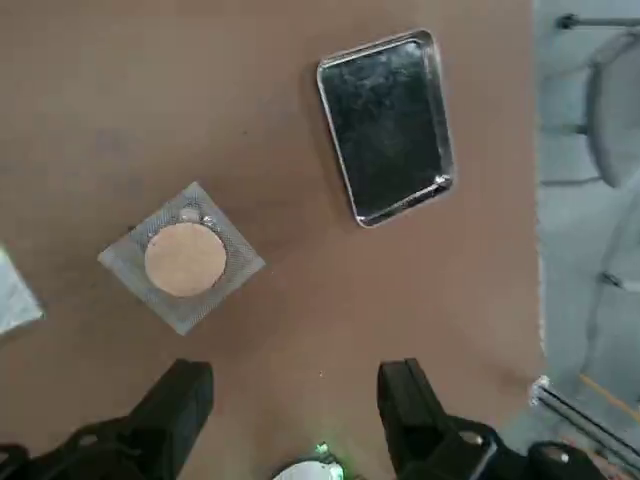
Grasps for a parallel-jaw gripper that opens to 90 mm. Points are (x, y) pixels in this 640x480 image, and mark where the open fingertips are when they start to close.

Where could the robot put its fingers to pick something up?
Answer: [[425, 113], [450, 103]]

